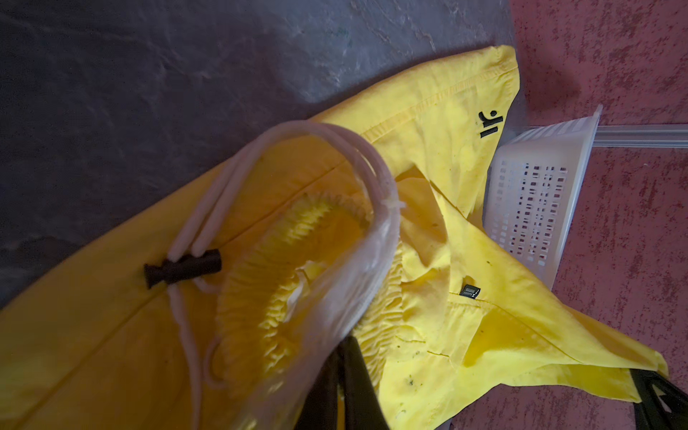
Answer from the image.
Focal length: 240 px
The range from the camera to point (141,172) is 8.4 centimetres.
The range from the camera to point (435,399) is 27.2 centimetres.
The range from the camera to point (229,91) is 9.9 centimetres.
